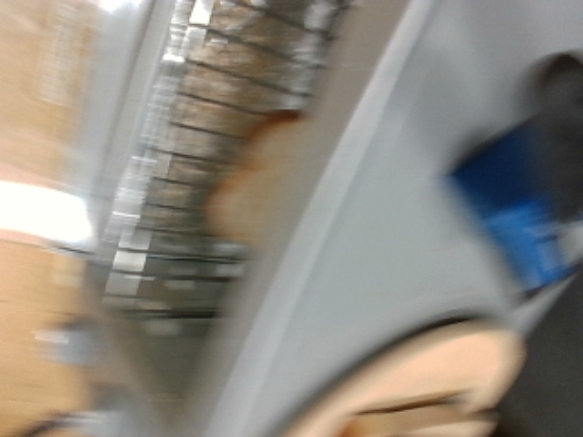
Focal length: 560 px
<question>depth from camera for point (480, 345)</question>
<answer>296 mm</answer>
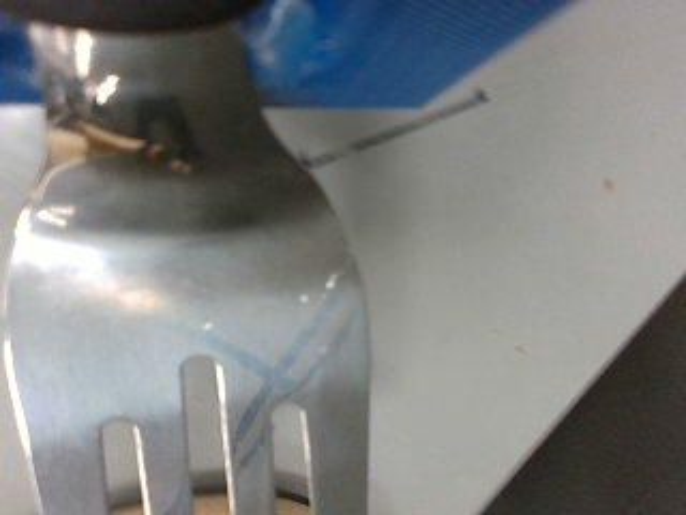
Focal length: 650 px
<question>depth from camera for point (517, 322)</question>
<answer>185 mm</answer>
